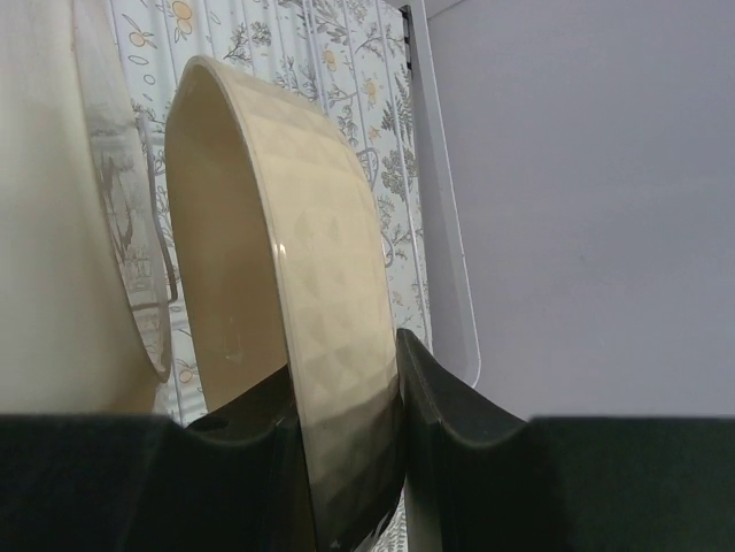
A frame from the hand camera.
From the camera's point of view, which is nearer: the cream dish near (276, 219) or the spot at (508, 51)? I'd say the cream dish near (276, 219).
how far between the spot at (508, 51) and the cream dish near (276, 219)
(in centimetres) Round it. Best guess: 49 cm.
how far away is the spot at (673, 407) from the camera in this shot
(in centimetres) Round it. Somewhere near 40 cm.
How far is the spot at (423, 113) from me, looking through this camera? (in centimetres) Round it. Maybe 53 cm.
Work out how far the spot at (596, 133) is from the spot at (154, 30). (in centimetres) Round it. About 38 cm apart.
